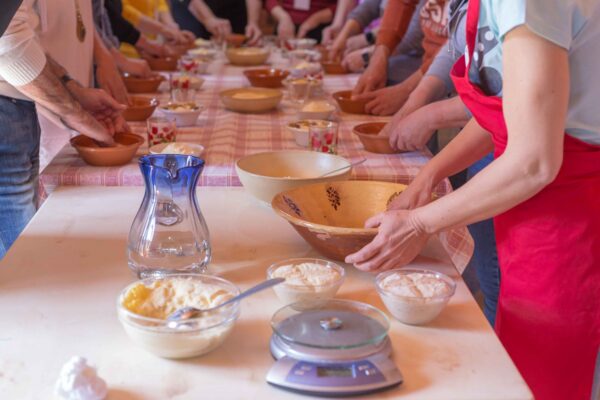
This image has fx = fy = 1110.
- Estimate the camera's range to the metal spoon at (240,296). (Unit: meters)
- 1.64 metres.
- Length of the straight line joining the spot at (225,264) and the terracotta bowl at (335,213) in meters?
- 0.28 metres.
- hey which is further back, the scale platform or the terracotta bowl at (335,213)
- The terracotta bowl.
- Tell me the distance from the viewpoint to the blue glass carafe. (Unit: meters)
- 1.89 metres.
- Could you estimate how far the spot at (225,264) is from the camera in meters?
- 1.96 metres.
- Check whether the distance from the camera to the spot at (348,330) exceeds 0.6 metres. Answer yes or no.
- Yes.
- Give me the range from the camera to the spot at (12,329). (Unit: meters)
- 1.69 metres.
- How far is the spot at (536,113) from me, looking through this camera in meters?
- 1.65 metres.
